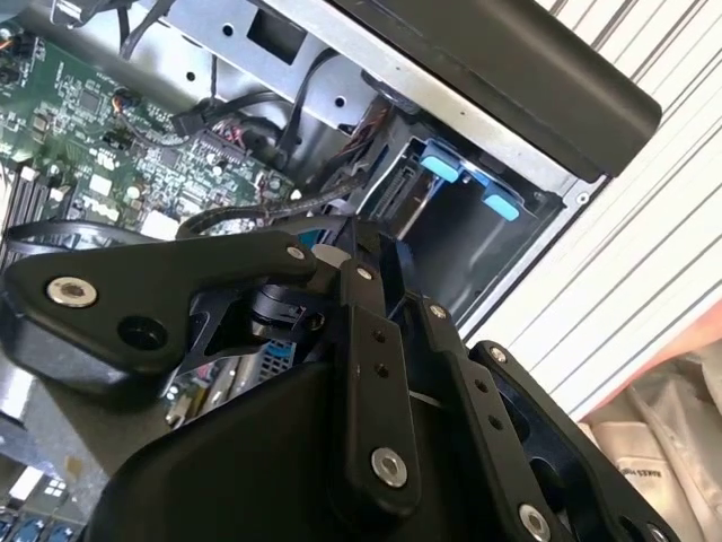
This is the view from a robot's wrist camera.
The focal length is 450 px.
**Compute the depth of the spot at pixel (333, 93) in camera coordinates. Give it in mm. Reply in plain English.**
Measured from the camera, the spot at pixel (333, 93) is 221 mm away.

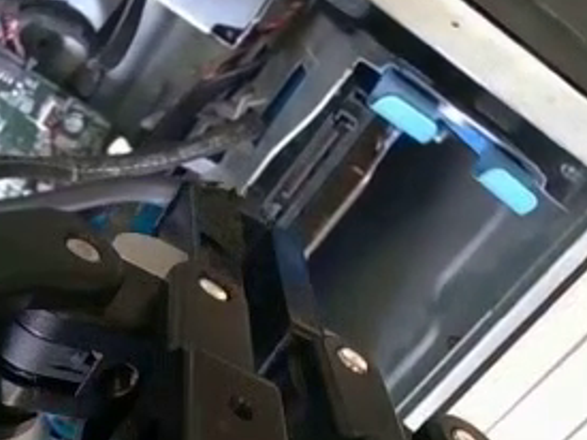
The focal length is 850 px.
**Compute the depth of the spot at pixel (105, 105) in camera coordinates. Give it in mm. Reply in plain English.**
Measured from the camera, the spot at pixel (105, 105) is 336 mm away.

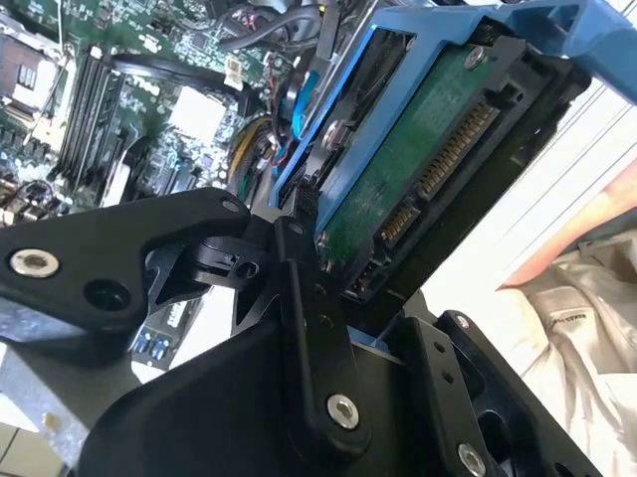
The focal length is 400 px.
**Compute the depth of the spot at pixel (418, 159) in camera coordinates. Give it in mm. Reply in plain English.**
Measured from the camera, the spot at pixel (418, 159) is 101 mm away.

